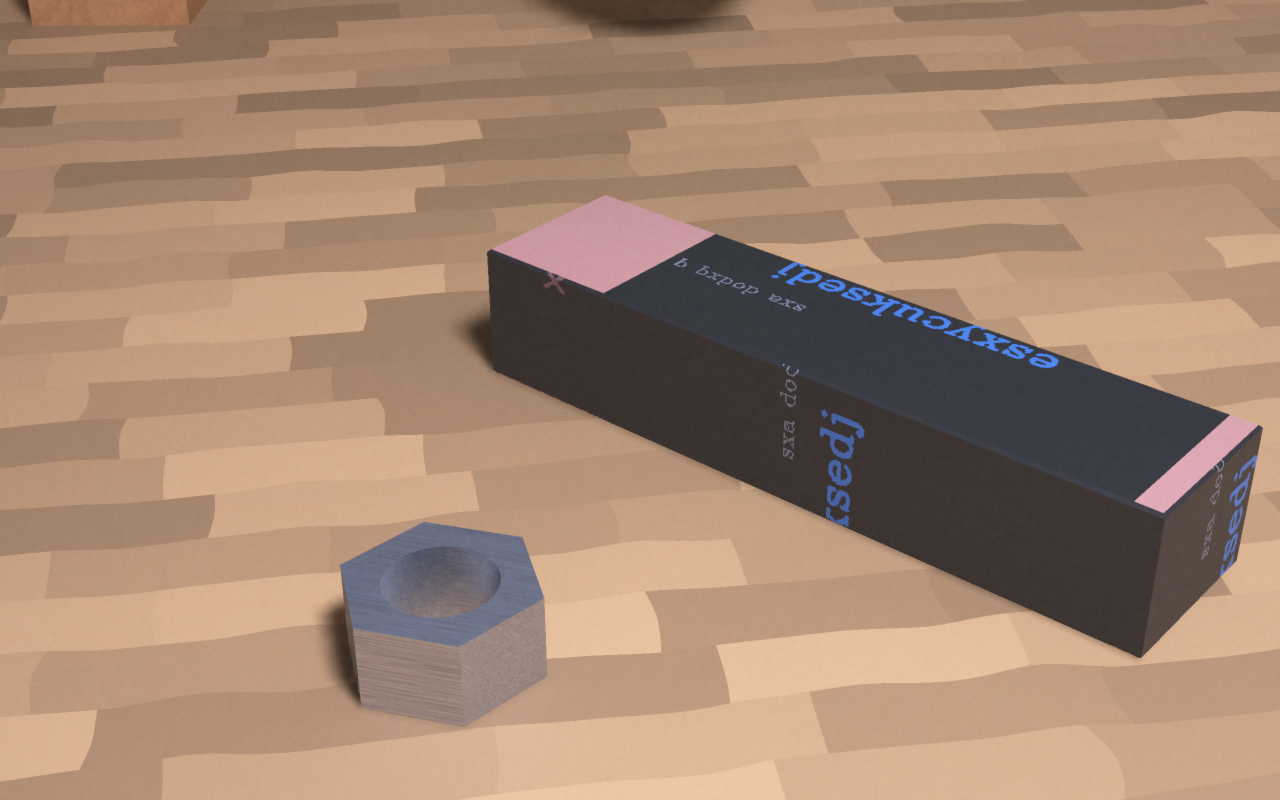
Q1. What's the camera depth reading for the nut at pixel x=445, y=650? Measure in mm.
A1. Roughly 352 mm.

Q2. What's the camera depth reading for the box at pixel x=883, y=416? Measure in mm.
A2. Roughly 399 mm.

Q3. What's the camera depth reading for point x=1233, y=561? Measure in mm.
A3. Roughly 406 mm.

